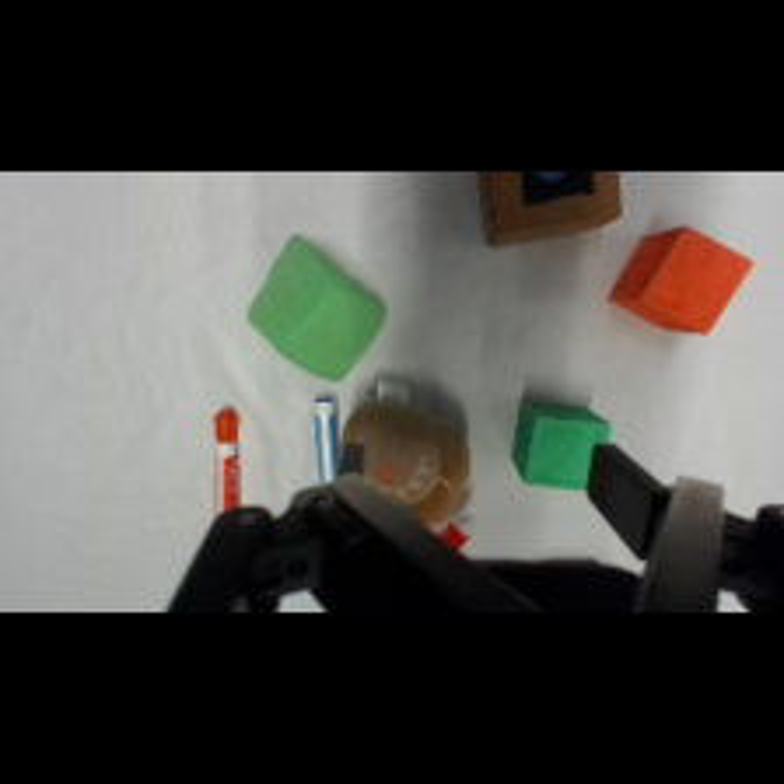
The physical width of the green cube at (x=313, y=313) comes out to 9.3 cm.
